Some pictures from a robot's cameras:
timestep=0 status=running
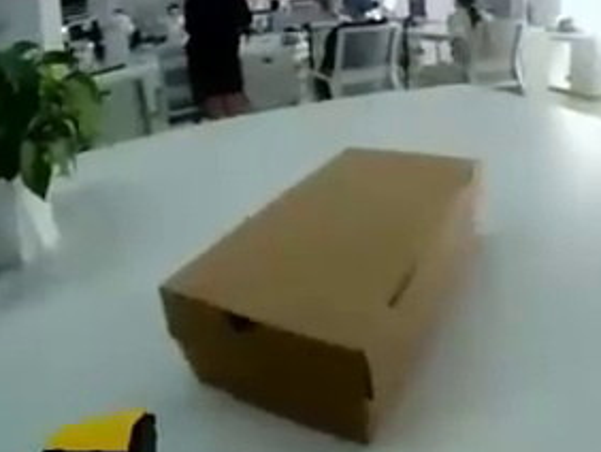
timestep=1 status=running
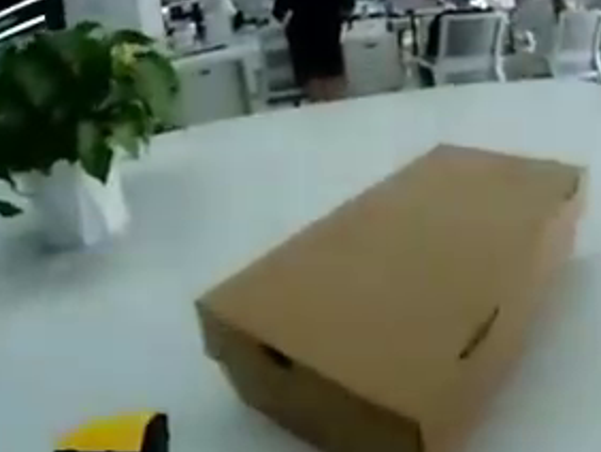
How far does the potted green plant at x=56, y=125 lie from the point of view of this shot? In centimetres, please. Approximately 47.8 centimeters.
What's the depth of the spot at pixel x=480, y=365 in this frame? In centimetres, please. Looks like 20.1 centimeters.
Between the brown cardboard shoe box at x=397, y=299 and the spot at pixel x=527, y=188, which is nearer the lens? The brown cardboard shoe box at x=397, y=299, by the look of it.
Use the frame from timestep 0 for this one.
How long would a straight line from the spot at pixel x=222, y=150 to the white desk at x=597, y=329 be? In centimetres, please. Approximately 75.7 centimeters.
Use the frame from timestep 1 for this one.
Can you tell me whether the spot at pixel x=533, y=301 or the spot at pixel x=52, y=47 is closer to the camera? The spot at pixel x=533, y=301 sits closer.
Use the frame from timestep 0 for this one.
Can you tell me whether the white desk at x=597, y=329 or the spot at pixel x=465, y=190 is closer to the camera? The white desk at x=597, y=329 is closest.
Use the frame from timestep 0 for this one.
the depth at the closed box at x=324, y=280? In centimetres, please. That's 28.2 centimeters.
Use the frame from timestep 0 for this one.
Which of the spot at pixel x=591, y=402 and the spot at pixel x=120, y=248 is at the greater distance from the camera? The spot at pixel x=120, y=248 is further away.
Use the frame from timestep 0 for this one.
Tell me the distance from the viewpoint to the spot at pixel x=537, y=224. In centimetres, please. Its depth is about 47.6 centimeters.
